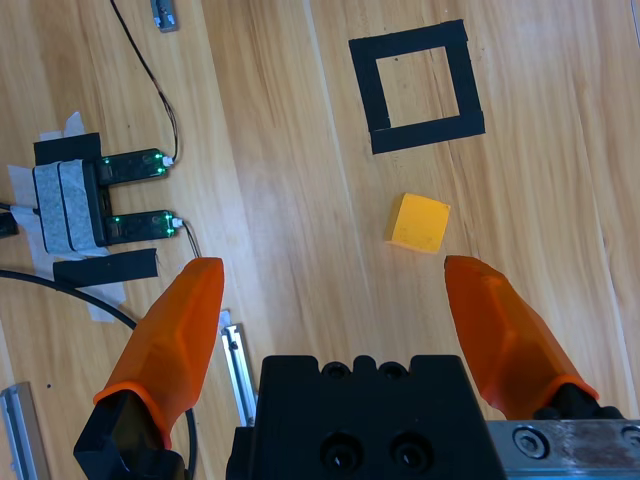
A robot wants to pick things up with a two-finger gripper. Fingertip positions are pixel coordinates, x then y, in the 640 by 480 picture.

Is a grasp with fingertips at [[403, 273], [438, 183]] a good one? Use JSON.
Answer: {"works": true}

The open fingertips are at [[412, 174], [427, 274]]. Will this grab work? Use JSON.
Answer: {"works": true}

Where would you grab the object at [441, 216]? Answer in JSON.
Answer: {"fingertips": [[376, 215], [444, 235]]}

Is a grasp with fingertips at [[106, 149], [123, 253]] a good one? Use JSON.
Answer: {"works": true}

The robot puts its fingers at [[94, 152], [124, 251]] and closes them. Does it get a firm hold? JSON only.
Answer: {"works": true}

